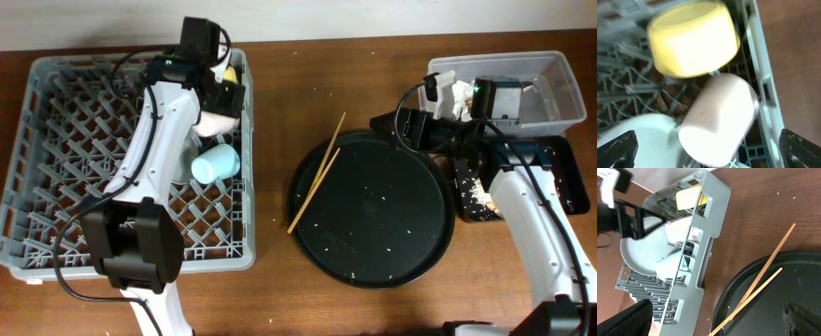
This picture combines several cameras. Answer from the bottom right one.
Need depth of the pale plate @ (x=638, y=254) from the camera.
0.476 m
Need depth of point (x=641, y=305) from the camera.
0.084 m
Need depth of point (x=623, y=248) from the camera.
0.449 m
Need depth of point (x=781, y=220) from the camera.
0.318 m
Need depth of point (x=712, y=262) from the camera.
0.437 m
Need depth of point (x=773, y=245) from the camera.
0.316 m
